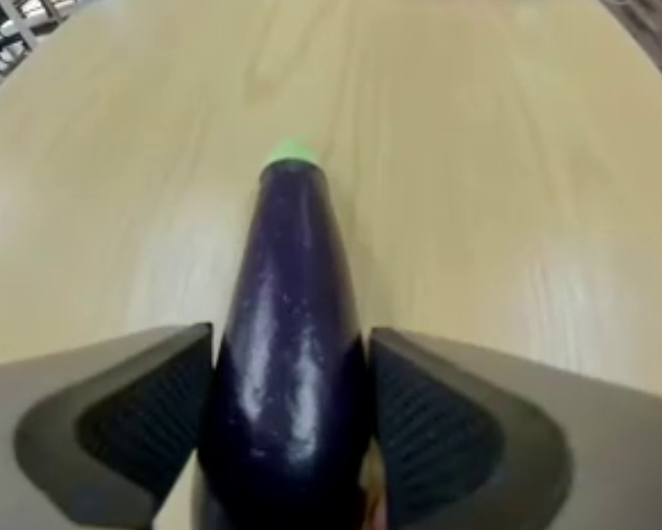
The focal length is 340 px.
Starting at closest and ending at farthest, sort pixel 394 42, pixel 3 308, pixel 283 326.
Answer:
pixel 283 326
pixel 3 308
pixel 394 42

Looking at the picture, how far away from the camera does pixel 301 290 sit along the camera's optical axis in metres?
0.104

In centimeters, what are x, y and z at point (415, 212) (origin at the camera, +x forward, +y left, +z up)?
(13.1, -3.2, 1.9)

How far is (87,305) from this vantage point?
0.128 metres

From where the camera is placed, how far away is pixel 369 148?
145mm

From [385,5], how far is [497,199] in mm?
167

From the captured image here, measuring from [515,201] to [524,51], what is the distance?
10.7cm

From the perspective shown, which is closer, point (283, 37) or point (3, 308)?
point (3, 308)

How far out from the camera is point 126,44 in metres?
0.225

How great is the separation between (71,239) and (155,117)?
0.086m

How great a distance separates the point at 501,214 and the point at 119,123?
8.35 inches

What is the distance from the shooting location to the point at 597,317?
0.107 metres

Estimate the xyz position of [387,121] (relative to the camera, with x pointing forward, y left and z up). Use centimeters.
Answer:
(15.0, -2.8, 6.5)

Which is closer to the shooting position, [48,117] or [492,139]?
[492,139]

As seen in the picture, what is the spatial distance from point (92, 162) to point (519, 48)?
25.9 cm

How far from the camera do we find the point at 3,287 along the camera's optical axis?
0.135 metres

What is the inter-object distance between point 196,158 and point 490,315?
14.3cm

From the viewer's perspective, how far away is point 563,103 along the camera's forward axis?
142 mm

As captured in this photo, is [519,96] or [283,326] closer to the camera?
[283,326]

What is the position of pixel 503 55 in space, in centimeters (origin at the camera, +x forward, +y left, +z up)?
(16.1, -10.2, 11.0)

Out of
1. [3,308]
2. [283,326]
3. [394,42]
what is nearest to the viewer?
[283,326]

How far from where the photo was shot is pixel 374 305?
119 millimetres

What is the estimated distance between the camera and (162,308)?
4.95 inches
